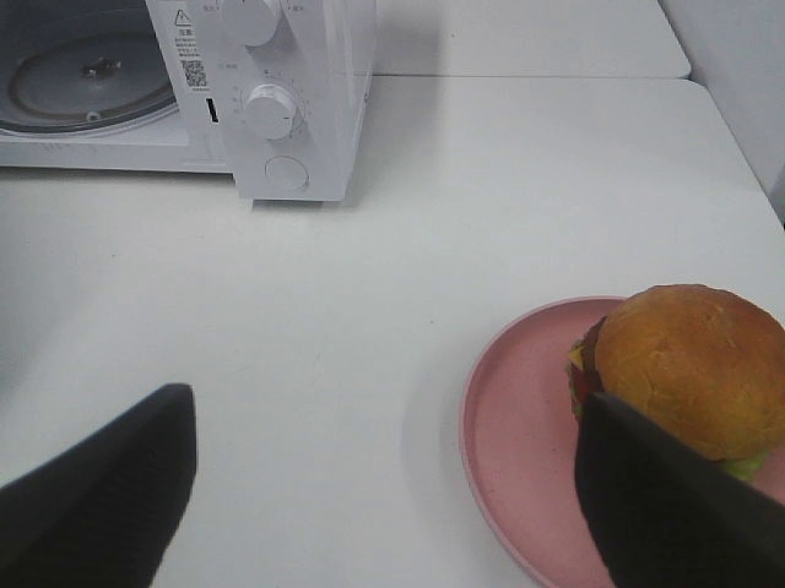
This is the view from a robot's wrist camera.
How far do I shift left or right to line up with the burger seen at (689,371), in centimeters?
Roughly 14.5 cm to the right for the burger seen at (689,371).

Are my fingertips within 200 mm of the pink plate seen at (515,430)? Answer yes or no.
no

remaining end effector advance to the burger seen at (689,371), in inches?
6.1 in more.

